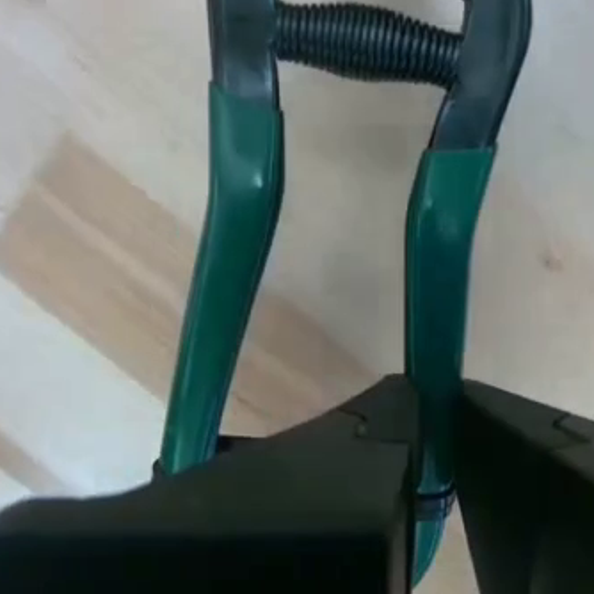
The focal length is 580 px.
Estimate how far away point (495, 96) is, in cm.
8.5
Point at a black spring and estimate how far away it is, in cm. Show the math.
Pixel: (349, 38)
Edge pixels: (276, 28), (457, 58)
Size in the image = sqrt((457 - 276)**2 + (58 - 28)**2) = 183 px
True size ~ 2.6 cm
Depth = focal length * true size / size in the image = 580 * 2.6 / 183 = 8.2 cm
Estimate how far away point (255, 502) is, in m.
0.040
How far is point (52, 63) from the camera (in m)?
0.122
